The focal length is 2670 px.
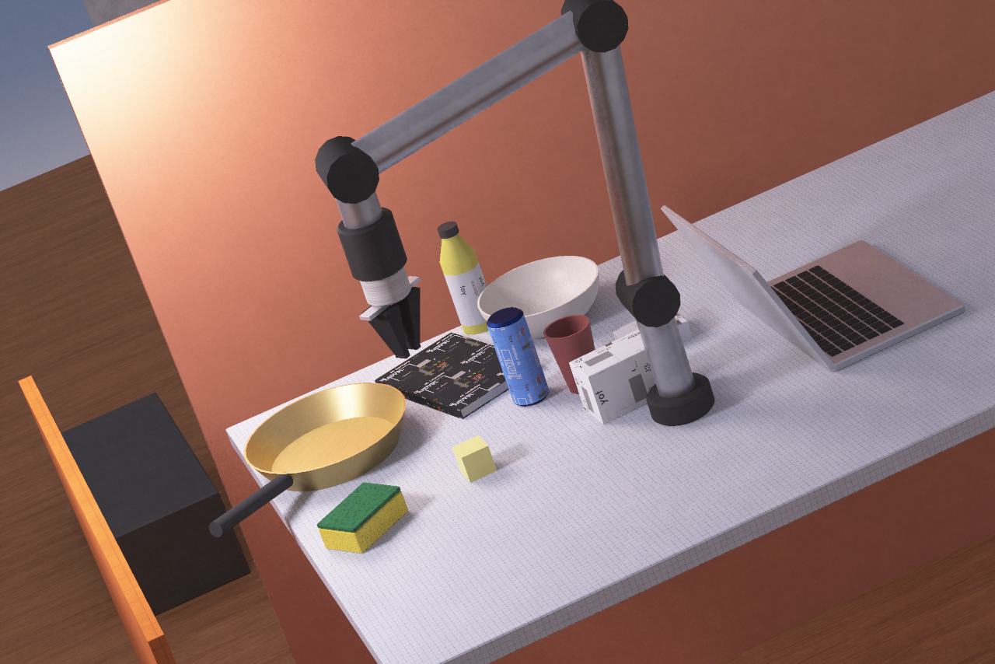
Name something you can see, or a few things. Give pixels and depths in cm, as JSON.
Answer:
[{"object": "sponge", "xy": [362, 517], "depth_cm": 349.5}, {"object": "laptop", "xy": [832, 298], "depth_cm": 370.5}]

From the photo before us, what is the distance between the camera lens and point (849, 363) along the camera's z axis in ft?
11.619

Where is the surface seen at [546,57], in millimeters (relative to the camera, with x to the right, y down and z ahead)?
(61, -341, 3319)

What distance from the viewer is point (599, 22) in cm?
331.1

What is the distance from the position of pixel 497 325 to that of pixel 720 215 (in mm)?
572

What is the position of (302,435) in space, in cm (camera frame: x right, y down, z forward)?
(-28.0, 14.8, 384.6)

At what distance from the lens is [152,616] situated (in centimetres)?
309.7

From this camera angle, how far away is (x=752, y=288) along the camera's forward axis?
3552mm

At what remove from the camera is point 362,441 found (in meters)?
3.772

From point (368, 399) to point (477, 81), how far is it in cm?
68.0

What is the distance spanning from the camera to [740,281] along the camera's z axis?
3610mm

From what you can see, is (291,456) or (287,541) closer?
(291,456)

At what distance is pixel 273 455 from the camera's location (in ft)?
12.486

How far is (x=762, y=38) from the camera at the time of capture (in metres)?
4.342

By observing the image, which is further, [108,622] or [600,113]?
[108,622]

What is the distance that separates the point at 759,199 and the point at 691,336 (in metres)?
0.429

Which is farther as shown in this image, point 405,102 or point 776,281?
point 405,102

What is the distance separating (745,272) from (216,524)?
0.772 meters
